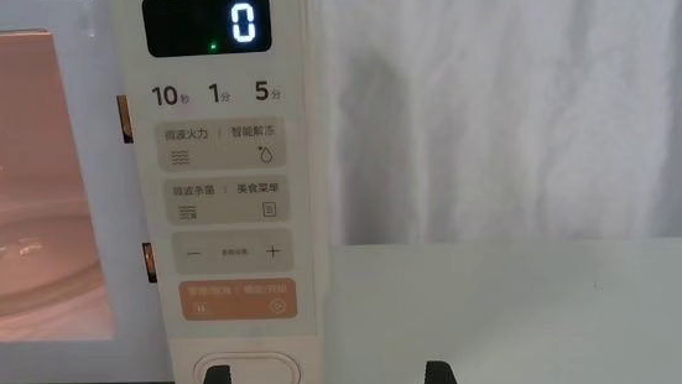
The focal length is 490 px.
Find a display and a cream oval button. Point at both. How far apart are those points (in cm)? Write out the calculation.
Display: pixel (219, 21), depth ≈ 19.9 cm
Cream oval button: pixel (260, 373), depth ≈ 26.1 cm
Gap in the image plane ≈ 16.4 cm
Depth gap = 26.1 − 19.9 = 6.2 cm
Straight-line distance = √(gap in the image plane² + depth gap²) = √(16.4² + 6.2²) = 17.5 cm
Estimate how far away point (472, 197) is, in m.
0.578
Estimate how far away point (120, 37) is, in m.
0.203
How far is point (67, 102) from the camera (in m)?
0.213
